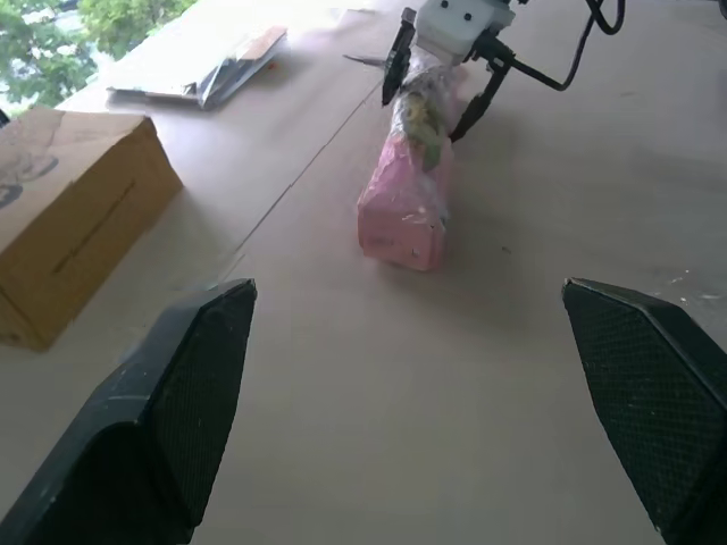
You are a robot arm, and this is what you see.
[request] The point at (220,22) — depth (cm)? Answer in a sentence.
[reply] From the lens, the point at (220,22) is about 66.9 centimetres away.
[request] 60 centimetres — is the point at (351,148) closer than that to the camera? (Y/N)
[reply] Y.
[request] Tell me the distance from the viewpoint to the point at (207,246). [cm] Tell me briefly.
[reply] The depth of the point at (207,246) is 39.0 centimetres.
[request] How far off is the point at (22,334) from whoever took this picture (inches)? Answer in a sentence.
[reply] Along the camera's viewing axis, the point at (22,334) is 12.8 inches out.
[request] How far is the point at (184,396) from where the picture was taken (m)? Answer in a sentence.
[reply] The estimated depth of the point at (184,396) from the camera is 0.064 metres.
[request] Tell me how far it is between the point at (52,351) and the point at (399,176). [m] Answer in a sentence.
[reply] The vector from the point at (52,351) to the point at (399,176) has a length of 0.290 metres.
